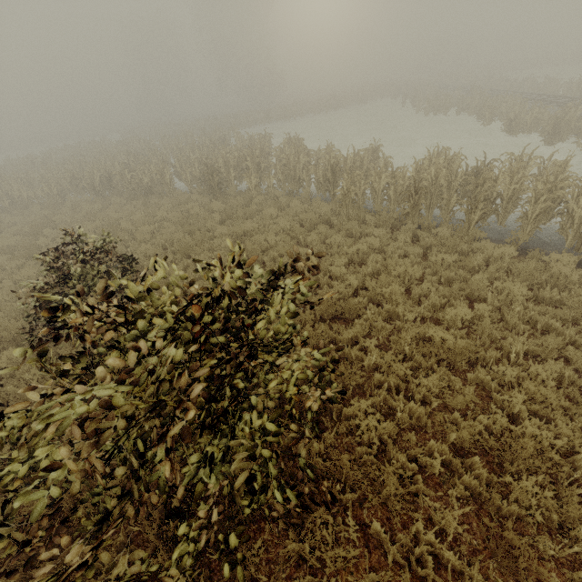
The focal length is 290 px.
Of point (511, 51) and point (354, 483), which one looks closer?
point (354, 483)

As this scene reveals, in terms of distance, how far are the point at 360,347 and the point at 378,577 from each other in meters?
3.50

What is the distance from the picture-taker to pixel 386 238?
9.43 metres

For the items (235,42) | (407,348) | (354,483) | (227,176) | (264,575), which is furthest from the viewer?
(235,42)

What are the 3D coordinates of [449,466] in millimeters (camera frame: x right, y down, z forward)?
(2309, 2547, 4234)

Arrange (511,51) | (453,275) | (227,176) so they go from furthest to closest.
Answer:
1. (511,51)
2. (227,176)
3. (453,275)

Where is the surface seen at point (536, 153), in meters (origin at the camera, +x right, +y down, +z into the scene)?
(13.34, -7.50, 15.84)

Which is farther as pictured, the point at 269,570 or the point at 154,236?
the point at 154,236

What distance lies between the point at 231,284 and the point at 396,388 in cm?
414

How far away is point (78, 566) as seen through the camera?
2.44 metres

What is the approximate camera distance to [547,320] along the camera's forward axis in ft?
19.1

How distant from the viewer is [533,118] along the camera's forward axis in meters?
17.3

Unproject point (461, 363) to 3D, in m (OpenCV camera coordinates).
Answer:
(3.31, 1.40, 5.64)

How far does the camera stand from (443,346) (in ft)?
18.5

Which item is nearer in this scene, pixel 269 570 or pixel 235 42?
pixel 269 570

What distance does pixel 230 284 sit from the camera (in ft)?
8.81

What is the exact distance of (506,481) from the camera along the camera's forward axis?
12.1 feet

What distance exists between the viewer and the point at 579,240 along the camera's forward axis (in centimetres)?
782

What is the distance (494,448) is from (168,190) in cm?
1739

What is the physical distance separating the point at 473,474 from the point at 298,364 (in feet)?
9.97

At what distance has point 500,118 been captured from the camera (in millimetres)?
21484

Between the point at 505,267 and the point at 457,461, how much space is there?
558 centimetres
